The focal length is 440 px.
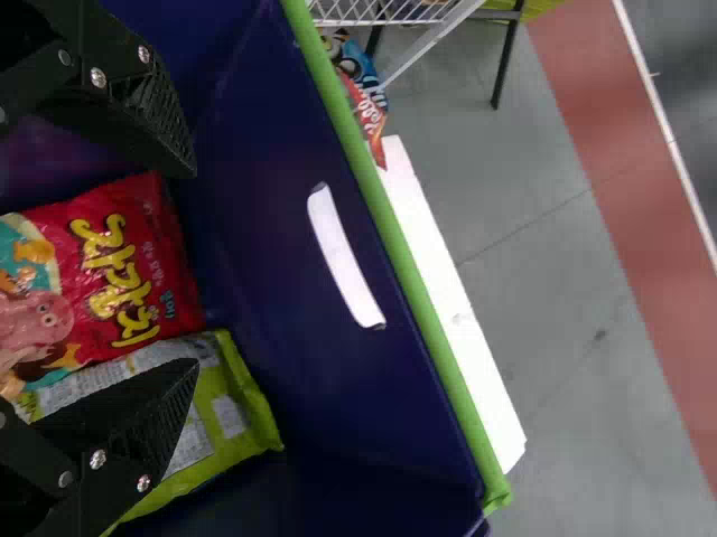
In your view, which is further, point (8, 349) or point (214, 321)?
point (214, 321)

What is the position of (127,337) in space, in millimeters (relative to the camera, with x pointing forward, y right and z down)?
(413, -222, 68)

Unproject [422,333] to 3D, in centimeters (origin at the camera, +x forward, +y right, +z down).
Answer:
(28.5, 3.8, 4.4)

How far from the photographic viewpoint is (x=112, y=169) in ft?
1.354

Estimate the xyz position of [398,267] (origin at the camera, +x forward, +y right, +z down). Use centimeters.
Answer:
(28.5, 2.2, 0.1)

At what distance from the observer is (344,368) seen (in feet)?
1.184

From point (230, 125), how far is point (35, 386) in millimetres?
284

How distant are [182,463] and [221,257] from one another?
0.654 ft

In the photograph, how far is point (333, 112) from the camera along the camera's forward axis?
28.7 centimetres

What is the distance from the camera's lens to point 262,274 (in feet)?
1.348

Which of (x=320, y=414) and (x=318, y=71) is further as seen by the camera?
(x=320, y=414)

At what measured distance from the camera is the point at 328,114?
28.8 cm

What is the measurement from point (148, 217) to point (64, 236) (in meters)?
0.073

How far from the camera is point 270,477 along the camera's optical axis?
0.405 m

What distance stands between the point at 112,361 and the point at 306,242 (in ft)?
0.744

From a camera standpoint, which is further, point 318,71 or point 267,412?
point 267,412

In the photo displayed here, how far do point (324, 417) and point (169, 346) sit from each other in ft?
0.551

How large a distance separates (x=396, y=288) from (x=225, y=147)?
0.709ft

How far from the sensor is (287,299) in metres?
0.395

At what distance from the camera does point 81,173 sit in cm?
39.6

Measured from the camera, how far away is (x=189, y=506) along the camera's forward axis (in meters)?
0.381
